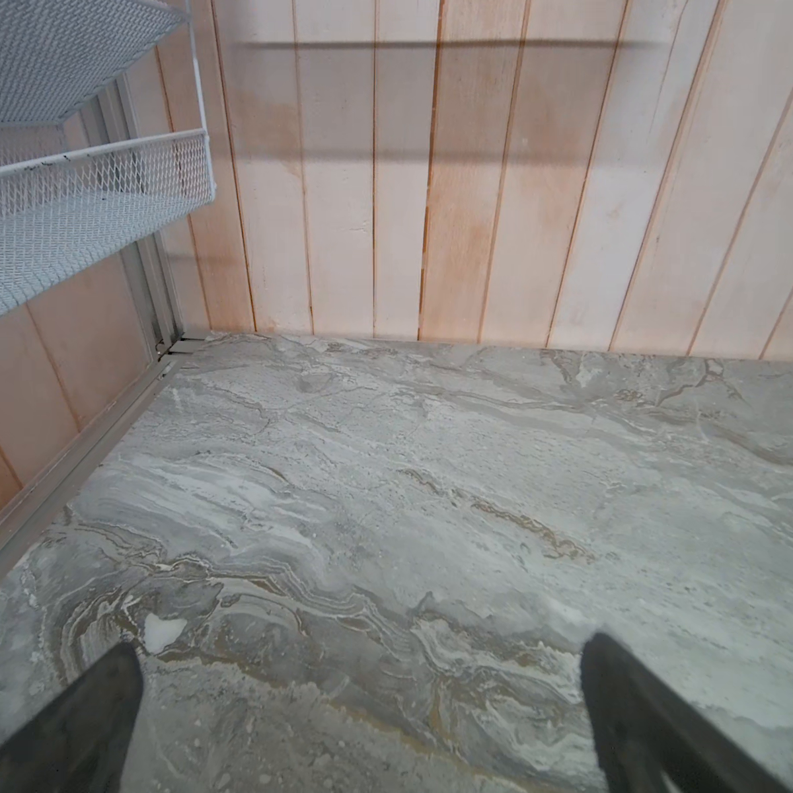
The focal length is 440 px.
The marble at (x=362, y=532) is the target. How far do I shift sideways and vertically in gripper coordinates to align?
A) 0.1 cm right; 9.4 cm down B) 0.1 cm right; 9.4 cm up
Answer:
A)
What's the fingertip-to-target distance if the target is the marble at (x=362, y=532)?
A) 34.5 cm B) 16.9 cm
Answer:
B)
